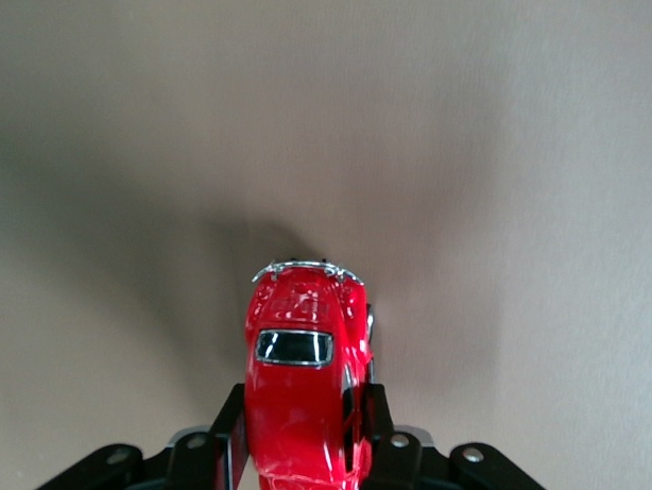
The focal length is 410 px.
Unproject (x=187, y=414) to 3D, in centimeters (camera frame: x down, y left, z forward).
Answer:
(7.7, 6.3, 18.5)

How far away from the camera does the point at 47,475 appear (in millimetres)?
218

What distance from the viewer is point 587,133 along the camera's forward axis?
12.1 cm

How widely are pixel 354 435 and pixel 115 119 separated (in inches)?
5.72

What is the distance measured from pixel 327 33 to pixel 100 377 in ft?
0.58

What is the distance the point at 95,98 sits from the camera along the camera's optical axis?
0.16 meters

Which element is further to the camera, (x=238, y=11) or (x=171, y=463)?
(x=238, y=11)

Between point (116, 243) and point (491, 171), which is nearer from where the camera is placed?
point (491, 171)

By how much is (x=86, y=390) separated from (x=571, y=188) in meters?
0.22

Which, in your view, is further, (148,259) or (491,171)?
(148,259)

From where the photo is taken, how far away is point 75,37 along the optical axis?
0.15 meters

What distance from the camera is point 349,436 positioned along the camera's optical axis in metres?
0.14

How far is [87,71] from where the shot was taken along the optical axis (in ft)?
0.51

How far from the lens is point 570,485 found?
15.0 centimetres

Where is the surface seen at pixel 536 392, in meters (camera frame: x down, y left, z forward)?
(0.053, -0.076, 0.145)

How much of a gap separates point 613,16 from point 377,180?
0.08 meters

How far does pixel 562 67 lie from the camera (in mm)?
119

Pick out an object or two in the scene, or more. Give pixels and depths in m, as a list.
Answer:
- glossy red beetle toy (305, 389): 0.132 m
